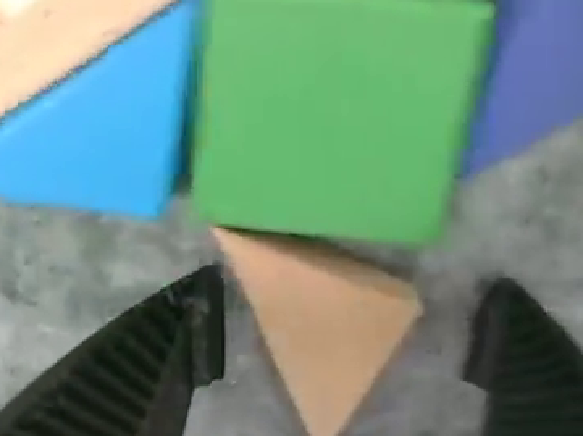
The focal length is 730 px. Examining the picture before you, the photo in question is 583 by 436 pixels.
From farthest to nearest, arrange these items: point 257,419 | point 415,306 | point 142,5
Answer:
point 257,419 → point 415,306 → point 142,5

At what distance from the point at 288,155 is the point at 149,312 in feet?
0.107

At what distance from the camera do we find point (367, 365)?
117mm

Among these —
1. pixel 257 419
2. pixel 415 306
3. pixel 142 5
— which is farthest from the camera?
pixel 257 419

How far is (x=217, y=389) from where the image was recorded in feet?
0.424

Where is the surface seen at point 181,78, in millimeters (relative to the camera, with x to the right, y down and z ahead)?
(-14, -18, 94)

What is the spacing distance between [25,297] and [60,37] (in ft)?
0.159

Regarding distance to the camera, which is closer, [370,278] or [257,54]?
[257,54]

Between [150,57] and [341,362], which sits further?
[341,362]

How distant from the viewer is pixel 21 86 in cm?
9.3

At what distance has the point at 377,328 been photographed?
0.374 feet

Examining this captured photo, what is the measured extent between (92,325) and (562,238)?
0.254ft

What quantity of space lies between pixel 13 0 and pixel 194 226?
42 millimetres

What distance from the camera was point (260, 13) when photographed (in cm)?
8.9

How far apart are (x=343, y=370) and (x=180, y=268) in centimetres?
3.1

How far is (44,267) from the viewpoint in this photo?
0.117 meters

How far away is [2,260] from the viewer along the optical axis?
11.6 centimetres

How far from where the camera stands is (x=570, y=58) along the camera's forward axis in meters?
0.092

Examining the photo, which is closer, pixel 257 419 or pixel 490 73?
pixel 490 73

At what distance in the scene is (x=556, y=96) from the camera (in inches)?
3.73

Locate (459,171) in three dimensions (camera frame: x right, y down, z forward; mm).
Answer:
(23, -6, 102)

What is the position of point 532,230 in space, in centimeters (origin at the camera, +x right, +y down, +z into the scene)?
(3.8, 0.2, 11.5)

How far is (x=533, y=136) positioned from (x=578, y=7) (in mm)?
18
